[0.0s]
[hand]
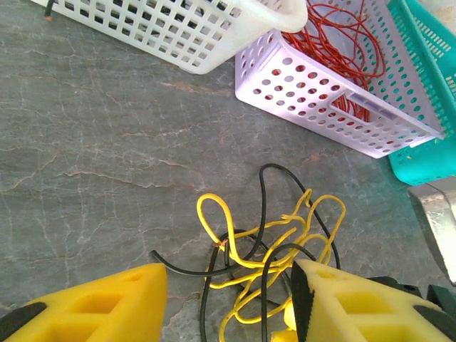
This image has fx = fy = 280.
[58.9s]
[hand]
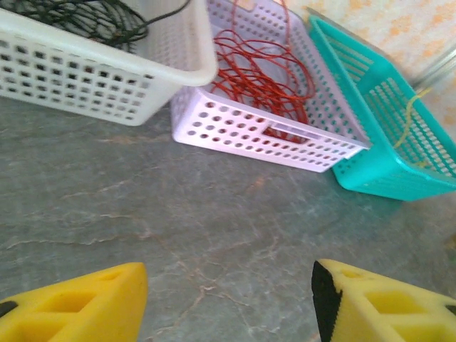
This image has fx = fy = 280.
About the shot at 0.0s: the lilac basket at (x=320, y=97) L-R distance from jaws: Right 9.2 cm
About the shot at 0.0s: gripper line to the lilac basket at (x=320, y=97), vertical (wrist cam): Up 1.7 cm
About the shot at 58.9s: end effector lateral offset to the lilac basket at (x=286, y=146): Right 7.1 cm
